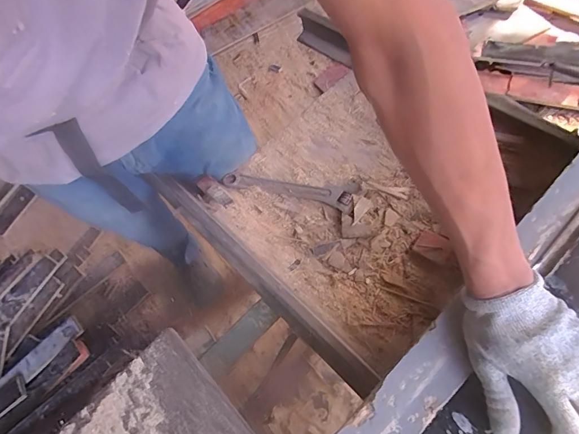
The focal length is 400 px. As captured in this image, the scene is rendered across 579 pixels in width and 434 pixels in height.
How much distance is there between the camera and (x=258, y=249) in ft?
2.081

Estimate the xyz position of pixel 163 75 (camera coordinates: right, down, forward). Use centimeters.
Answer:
(-15.9, -17.8, 50.0)

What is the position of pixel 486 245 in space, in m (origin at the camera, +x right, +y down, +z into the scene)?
(0.173, 0.025, 0.348)

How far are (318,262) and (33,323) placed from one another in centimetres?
118.1

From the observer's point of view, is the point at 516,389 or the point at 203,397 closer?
the point at 516,389

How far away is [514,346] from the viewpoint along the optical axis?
0.358 meters

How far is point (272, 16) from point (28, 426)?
1934mm

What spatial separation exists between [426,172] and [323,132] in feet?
1.531

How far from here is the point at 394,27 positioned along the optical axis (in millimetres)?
250

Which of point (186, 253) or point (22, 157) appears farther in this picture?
point (186, 253)

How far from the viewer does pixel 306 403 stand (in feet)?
3.338

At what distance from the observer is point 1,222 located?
1.698 meters

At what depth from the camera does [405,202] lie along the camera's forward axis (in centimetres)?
64.4

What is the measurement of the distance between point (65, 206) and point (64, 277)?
2.937ft

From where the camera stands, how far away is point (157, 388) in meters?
0.507

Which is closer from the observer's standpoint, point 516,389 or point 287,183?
point 516,389

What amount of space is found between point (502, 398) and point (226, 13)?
214.7cm

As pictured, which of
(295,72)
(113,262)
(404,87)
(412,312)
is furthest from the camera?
(295,72)

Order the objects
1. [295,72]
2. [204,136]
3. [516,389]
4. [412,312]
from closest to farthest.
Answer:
1. [516,389]
2. [412,312]
3. [204,136]
4. [295,72]

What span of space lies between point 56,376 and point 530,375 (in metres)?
1.190

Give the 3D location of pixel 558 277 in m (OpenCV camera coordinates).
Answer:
(0.292, 0.066, 0.431)

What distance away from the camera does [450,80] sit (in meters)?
0.269

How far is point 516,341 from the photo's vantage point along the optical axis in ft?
1.180
